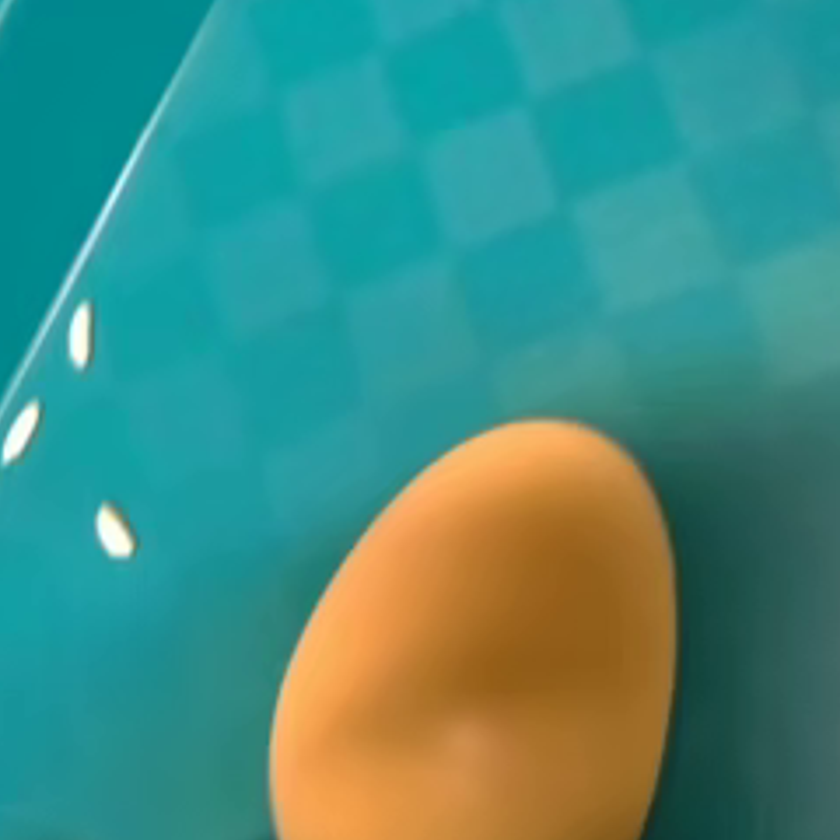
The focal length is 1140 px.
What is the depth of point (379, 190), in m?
0.118
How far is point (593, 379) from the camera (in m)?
0.110
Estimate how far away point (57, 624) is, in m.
0.118
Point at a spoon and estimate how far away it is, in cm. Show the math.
Position in the image: (470, 729)
Edges: (274, 791), (648, 794)
Apparent size = √((648 - 274)² + (794 - 791)²) = 374 px
Physical size ≈ 3.2 cm
Depth = focal length · physical size / apparent size = 1140 · 3.2 / 374 = 9.8 cm
